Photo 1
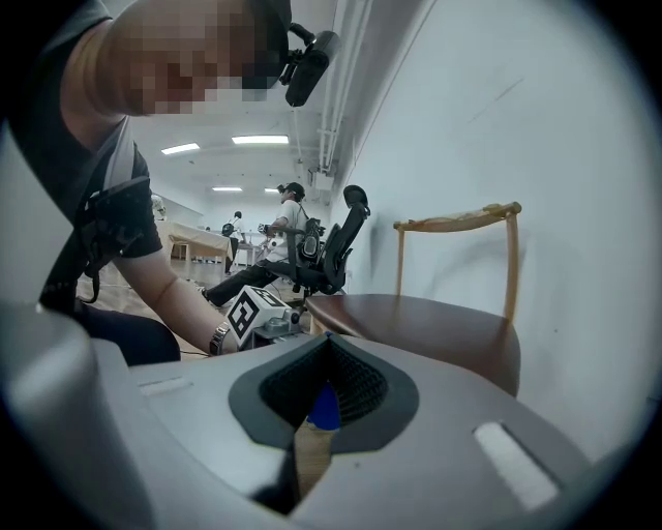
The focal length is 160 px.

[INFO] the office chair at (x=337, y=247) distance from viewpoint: 1.2 m
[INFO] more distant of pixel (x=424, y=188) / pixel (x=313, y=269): pixel (x=313, y=269)
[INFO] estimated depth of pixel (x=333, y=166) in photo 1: 3.9 m
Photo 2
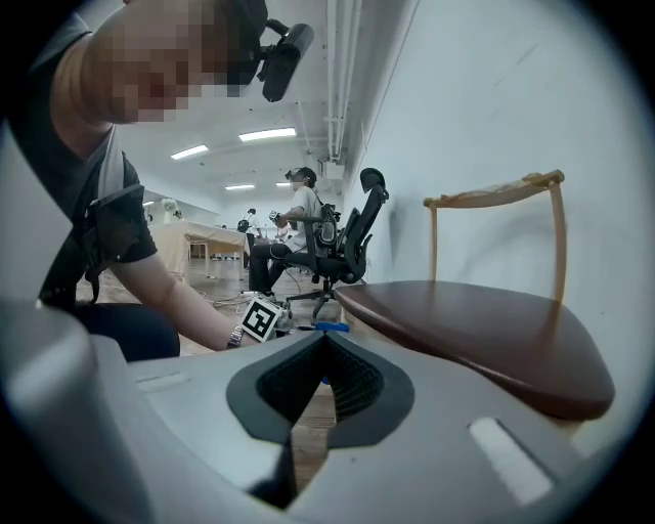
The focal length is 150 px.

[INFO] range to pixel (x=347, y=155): 3.8 m
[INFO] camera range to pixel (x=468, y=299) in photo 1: 0.4 m
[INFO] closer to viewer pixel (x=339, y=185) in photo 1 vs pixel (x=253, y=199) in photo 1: pixel (x=339, y=185) in photo 1
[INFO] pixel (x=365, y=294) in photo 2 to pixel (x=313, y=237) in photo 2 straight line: 0.8 m
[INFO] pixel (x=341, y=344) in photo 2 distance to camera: 0.1 m
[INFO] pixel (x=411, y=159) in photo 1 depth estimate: 0.8 m
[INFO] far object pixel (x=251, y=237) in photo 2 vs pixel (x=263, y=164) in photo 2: pixel (x=263, y=164) in photo 2
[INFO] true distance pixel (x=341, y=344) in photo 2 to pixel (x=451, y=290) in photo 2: 0.3 m
